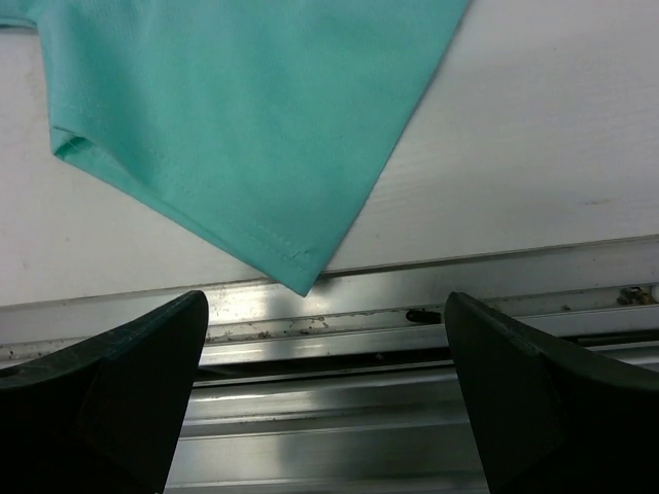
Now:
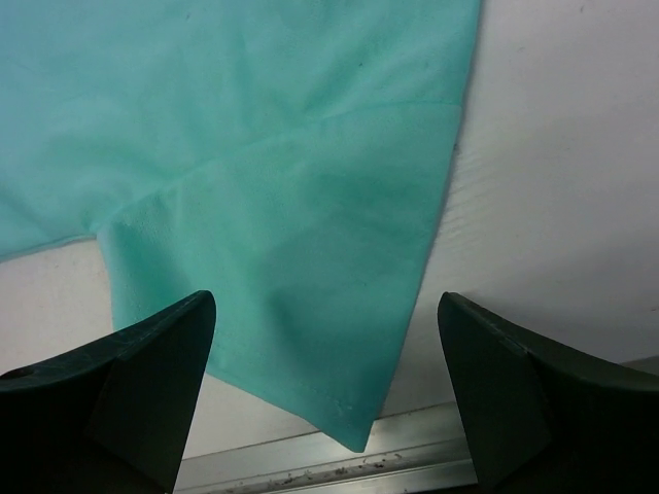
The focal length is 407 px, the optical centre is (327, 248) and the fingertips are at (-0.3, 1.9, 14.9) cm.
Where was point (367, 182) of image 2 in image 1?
[368, 33]
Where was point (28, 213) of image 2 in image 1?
out of view
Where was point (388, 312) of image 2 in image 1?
[359, 168]
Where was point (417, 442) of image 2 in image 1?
[349, 308]
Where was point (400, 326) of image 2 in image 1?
[367, 183]
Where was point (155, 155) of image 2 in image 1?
out of view
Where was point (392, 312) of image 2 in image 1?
[362, 168]
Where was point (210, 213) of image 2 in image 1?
[188, 30]
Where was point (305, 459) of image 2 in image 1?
[231, 314]
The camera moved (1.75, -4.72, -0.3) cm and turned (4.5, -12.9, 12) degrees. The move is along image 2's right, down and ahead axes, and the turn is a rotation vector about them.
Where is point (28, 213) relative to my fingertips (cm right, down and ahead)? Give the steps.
Same point in image 1: out of view, so can't triangulate
Depth ≈ 24.1 cm
Right of the camera ≈ -18.0 cm
Down from the camera ≈ -2.1 cm
From the fingertips = (right, down, depth) - fingertips = (-18.0, -2.1, 24.1) - (-0.3, 1.9, 14.9) = (-17.7, -4.0, 9.2) cm
Would closing now pinch that exact spot? no
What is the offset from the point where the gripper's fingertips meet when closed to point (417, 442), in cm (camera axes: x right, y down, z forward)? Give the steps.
Same point in image 1: (349, 308)
Lens distortion: small
Corrected for the turn = (349, 308) rotated by (-4.5, 12.9, -12) degrees = (461, 328)
Parallax in y = 328 - 442 = -114 px
Pixels from centre = 328 - 248 = 80 px
Depth = (focal length × move down - pixels from centre × move ahead) / parallax = (407 × (-4.72) - 80 × (-0.3)) / (-114) = (-1921.04 - (-24)) / (-114) = -1897.04 / (-114) = 16.6 cm
Right of the camera = (x - centre x) × depth / focal length = (417 - 327) × 16.6 / 407 = 3.7 cm
Down from the camera = (y - centre y) × depth / focal length = (442 - 248) × 16.6 / 407 = 7.9 cm
From the fingertips = (right, down, depth) - fingertips = (3.7, 7.9, 16.6) - (-0.3, 1.9, 14.9) = (4.0, 6.0, 1.7) cm
Would closing now pinch that exact spot? no
